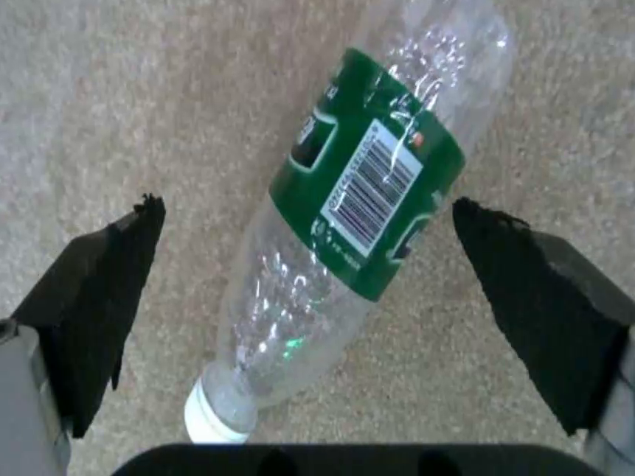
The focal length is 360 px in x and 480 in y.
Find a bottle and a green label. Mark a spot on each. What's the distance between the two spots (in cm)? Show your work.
Bottle: pixel (388, 135), depth ≈ 11.9 cm
Green label: pixel (373, 163), depth ≈ 11.9 cm
Gap in the image plane ≈ 0.8 cm
Depth gap = 11.9 − 11.9 = 0.0 cm
Total distance = √(gap in the image plane² + depth gap²) = √(0.8² + 0.0²) = 0.8 cm
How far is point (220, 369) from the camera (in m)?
0.158
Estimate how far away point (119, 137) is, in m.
0.208
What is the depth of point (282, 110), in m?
0.189
